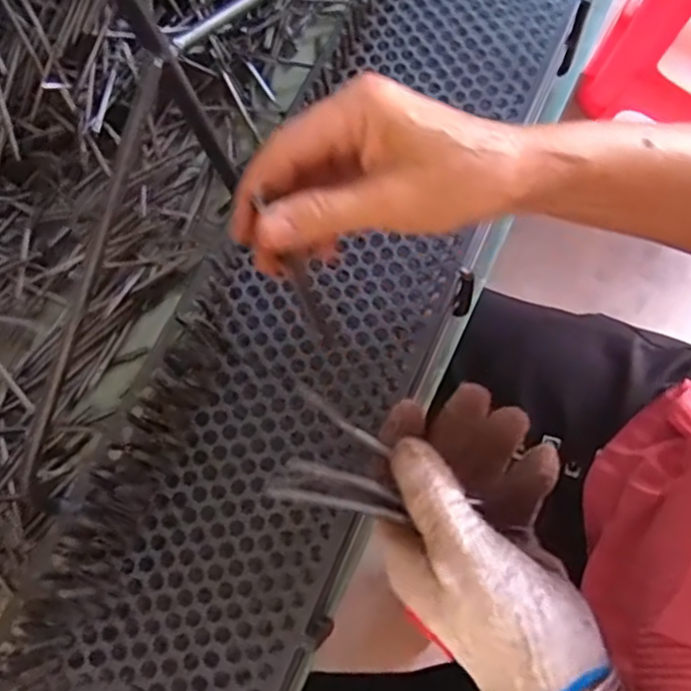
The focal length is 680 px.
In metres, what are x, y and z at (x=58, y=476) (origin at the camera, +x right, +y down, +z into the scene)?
(-0.189, 0.084, 0.463)

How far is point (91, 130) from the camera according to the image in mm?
466

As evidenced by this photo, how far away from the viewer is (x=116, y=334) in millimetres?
479

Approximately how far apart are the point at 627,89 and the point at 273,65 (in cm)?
80.5

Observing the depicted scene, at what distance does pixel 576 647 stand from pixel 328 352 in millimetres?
185

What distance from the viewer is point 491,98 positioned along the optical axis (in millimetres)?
521

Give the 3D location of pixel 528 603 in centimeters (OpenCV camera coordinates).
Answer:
(7.6, 10.5, 28.7)

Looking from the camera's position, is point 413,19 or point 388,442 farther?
point 413,19

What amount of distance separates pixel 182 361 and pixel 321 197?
14.8 cm

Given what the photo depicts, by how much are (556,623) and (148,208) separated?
37.5 centimetres

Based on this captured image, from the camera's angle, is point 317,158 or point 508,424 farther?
point 508,424

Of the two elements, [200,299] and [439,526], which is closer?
[439,526]

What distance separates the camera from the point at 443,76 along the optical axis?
52.4cm

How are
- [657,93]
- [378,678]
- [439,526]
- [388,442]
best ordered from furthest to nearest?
[657,93] → [378,678] → [388,442] → [439,526]

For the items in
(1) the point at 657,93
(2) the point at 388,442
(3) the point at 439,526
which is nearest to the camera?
(3) the point at 439,526

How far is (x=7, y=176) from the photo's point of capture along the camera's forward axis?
1.623 feet

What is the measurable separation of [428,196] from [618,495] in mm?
249

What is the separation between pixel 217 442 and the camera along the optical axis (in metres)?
0.376

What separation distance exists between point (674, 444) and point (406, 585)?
0.203 metres

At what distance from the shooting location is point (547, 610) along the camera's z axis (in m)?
0.291

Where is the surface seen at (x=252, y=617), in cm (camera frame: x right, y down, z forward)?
(-4.6, 13.4, 35.6)

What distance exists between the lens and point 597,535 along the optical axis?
1.401ft

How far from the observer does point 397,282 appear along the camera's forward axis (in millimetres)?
388
